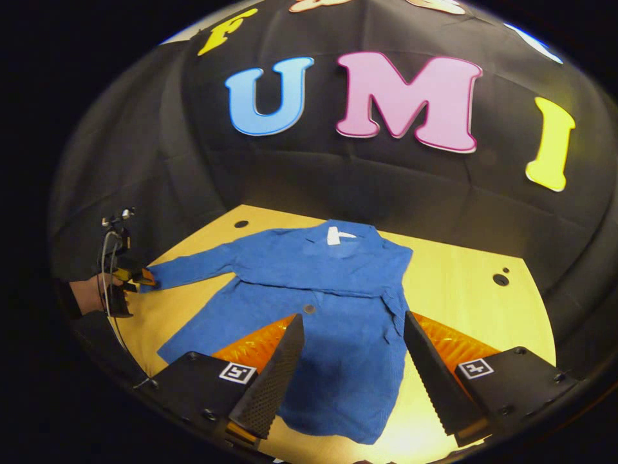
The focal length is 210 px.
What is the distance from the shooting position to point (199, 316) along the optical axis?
338mm

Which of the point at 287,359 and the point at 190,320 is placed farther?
the point at 190,320

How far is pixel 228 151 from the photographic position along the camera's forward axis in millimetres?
694

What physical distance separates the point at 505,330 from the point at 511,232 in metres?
0.35

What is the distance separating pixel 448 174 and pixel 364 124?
25.5cm

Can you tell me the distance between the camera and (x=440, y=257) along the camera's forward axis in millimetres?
473

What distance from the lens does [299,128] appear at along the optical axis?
0.53m

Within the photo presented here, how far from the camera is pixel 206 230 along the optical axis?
2.300 feet

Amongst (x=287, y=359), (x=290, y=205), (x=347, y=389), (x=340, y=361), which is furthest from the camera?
(x=290, y=205)

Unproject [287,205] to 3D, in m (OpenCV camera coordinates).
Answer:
(-0.081, -0.111, 0.753)

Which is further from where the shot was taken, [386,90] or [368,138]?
[368,138]

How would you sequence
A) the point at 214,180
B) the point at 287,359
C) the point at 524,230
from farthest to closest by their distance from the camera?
the point at 214,180
the point at 524,230
the point at 287,359

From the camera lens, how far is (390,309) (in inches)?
12.63

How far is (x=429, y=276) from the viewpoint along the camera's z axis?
0.41m

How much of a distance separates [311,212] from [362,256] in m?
0.30

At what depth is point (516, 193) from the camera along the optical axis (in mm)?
316

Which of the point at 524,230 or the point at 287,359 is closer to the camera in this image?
the point at 287,359

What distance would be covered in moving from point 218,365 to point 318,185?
61.0 centimetres

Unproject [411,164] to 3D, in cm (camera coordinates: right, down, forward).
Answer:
(24.9, -19.8, 44.4)

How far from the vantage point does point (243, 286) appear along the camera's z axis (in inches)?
16.87

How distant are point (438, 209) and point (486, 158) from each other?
0.21 metres

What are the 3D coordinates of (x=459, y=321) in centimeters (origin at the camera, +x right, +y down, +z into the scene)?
(28.0, 19.9, 28.1)

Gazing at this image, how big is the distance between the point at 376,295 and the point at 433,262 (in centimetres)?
21.6
